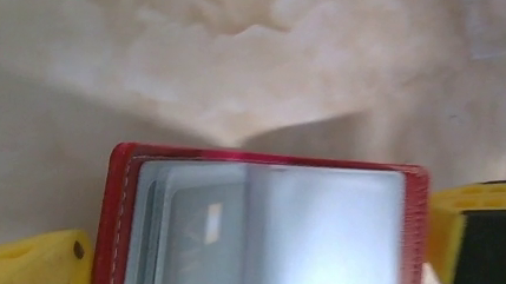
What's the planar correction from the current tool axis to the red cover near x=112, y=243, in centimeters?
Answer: left: 5.9cm and down: 2.3cm
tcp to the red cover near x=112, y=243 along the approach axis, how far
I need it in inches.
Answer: 1.0in
